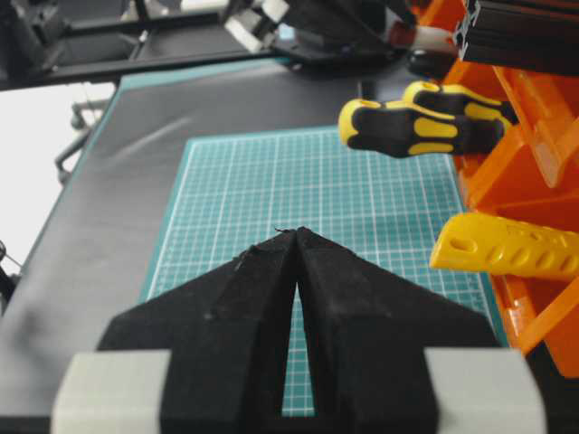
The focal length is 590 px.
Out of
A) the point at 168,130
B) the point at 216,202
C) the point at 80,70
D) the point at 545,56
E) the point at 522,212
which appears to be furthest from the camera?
the point at 80,70

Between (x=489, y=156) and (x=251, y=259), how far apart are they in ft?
0.711

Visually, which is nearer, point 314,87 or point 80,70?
point 314,87

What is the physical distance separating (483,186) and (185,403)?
0.858 feet

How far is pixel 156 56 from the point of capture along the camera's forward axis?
840 mm

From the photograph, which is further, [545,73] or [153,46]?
[153,46]

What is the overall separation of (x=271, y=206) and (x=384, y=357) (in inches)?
19.35

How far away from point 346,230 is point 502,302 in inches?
10.13

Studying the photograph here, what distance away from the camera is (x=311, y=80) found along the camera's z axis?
0.724m

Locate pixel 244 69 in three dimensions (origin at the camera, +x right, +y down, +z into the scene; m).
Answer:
(-0.054, -0.204, 0.767)

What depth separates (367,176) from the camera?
0.574m

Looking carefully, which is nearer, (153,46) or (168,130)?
(168,130)

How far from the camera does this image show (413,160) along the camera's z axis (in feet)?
1.916

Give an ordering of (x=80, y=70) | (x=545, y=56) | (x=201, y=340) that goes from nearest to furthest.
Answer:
1. (x=201, y=340)
2. (x=545, y=56)
3. (x=80, y=70)

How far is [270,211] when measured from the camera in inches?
21.85

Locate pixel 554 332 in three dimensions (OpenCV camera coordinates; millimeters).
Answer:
(103, 41, 225)

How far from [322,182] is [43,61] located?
0.508 m

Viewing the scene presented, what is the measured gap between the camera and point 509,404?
63 millimetres

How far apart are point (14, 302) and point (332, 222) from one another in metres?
0.289

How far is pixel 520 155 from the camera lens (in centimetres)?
27.9

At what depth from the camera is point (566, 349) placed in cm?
23.6

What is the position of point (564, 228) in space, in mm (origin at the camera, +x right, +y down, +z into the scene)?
(145, 1, 306)

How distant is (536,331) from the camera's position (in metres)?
0.231
